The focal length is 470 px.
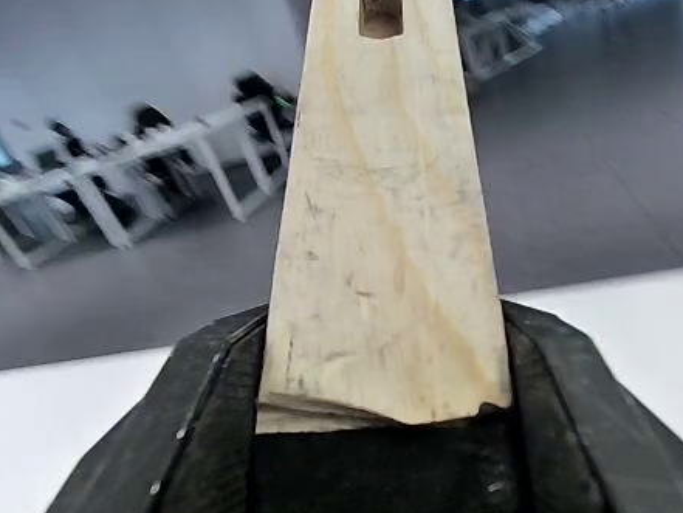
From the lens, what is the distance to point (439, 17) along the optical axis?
0.112 meters

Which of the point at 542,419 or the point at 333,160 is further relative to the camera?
the point at 333,160

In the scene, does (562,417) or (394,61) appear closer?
(562,417)

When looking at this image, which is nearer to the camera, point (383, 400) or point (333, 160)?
point (383, 400)

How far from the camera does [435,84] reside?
103 millimetres

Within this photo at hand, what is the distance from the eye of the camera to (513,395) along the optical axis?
0.227ft

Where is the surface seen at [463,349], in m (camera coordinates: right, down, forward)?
(0.020, 0.015, 0.073)

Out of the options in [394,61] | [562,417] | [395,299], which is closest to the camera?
[562,417]

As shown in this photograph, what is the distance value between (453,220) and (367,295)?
0.071 feet

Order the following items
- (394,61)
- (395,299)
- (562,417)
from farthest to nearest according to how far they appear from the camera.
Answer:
(394,61)
(395,299)
(562,417)

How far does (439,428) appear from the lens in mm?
70

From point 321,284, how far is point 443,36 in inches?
2.64

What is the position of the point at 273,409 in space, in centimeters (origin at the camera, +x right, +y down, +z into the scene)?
(-1.1, 2.5, 7.6)

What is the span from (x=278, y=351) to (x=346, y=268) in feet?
0.060

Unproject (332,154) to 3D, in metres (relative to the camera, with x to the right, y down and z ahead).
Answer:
(-0.002, -0.021, 0.097)

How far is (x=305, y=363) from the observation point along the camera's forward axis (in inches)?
3.00

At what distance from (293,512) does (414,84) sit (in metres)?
0.086

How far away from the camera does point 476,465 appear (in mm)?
67

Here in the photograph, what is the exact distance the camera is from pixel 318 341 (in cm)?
7.8

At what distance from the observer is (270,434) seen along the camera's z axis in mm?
74

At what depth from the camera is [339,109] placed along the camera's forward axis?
0.338 ft

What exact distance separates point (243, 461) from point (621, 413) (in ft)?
0.173
